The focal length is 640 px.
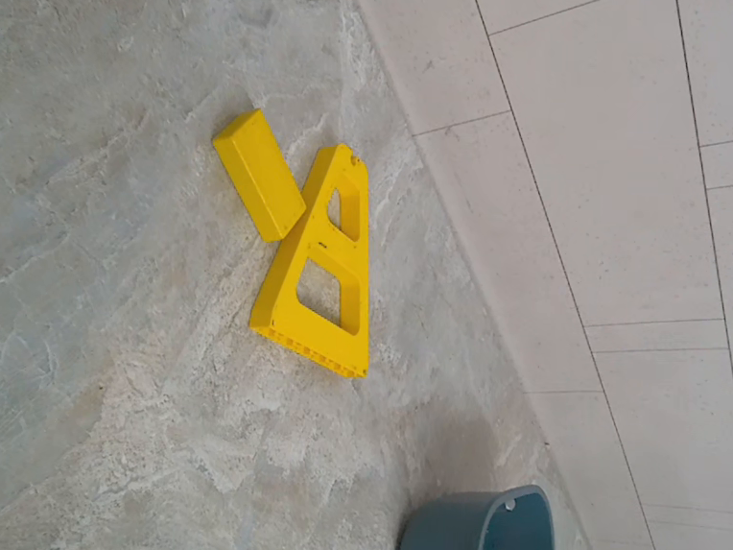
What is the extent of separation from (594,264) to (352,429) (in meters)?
0.282

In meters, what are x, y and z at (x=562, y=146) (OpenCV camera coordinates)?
(0.151, -0.092, 0.501)

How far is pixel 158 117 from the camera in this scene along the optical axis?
0.968 feet

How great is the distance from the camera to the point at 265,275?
348 mm

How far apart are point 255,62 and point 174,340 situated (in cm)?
15.2

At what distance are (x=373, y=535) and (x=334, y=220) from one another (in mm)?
194

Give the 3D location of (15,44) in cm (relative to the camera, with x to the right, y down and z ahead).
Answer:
(-13.3, -8.1, 24.1)

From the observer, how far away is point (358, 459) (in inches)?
16.21

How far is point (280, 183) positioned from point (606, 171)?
0.932ft

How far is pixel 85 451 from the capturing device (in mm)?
253

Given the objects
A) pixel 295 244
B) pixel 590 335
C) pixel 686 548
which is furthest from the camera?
pixel 686 548

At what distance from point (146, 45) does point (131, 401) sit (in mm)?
150

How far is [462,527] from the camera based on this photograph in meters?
0.421

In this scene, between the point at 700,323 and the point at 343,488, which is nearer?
the point at 343,488

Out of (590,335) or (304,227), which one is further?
(590,335)

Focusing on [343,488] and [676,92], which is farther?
[676,92]

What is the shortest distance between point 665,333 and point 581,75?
0.851 feet

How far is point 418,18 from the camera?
0.474 metres

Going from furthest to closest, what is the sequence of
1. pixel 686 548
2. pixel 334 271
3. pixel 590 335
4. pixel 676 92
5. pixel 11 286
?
1. pixel 686 548
2. pixel 590 335
3. pixel 676 92
4. pixel 334 271
5. pixel 11 286

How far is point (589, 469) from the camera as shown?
0.782 metres

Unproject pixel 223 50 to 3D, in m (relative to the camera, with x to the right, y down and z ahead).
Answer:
(-0.075, -0.109, 0.335)

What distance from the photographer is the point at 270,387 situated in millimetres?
346

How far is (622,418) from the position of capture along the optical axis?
0.698m
